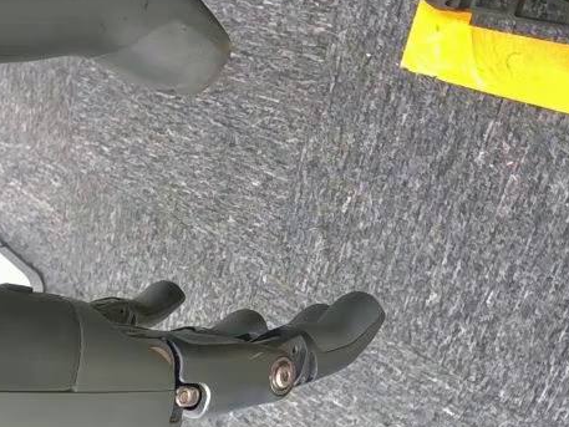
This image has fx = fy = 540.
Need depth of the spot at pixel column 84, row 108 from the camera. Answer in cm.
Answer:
roughly 70.3 cm
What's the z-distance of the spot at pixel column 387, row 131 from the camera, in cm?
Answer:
roughly 50.3 cm
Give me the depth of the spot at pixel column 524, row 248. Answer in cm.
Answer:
roughly 45.4 cm
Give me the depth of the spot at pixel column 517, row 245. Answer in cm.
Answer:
roughly 45.7 cm
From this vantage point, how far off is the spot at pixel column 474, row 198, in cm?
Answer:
roughly 47.0 cm
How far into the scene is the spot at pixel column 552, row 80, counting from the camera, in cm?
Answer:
roughly 43.9 cm
